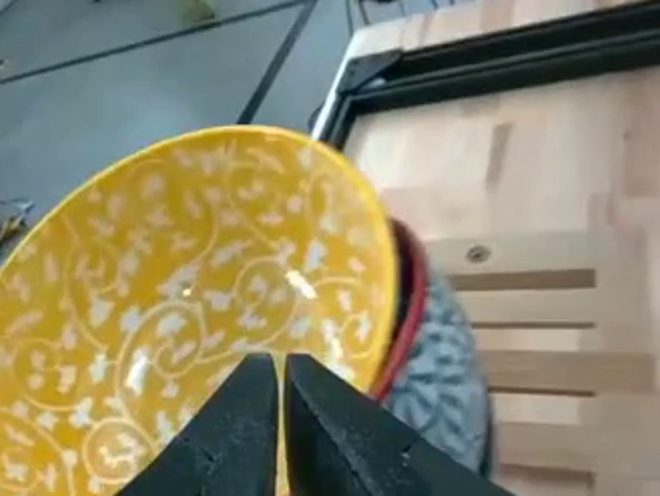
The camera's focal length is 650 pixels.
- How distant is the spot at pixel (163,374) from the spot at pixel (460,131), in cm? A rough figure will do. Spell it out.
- forty-eight centimetres
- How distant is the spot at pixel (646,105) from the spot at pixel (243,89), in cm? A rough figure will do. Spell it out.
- two hundred nineteen centimetres
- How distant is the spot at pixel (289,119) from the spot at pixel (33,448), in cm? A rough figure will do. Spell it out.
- two hundred twenty-four centimetres
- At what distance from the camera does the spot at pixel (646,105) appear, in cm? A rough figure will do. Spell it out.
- fifty-five centimetres
